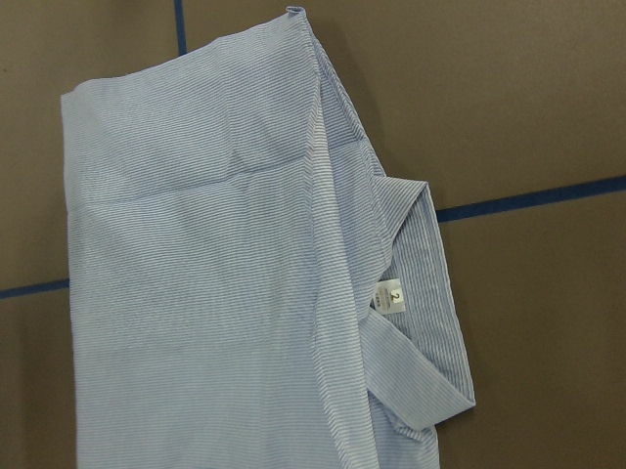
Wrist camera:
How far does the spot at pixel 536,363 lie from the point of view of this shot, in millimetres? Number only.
311
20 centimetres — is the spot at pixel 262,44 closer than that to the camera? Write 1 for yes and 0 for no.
0
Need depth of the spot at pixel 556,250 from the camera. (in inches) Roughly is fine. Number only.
12
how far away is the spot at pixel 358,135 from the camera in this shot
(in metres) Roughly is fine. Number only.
0.37
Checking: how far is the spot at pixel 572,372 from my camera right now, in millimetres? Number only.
303
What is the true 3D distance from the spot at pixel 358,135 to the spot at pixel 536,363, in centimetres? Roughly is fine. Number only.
21
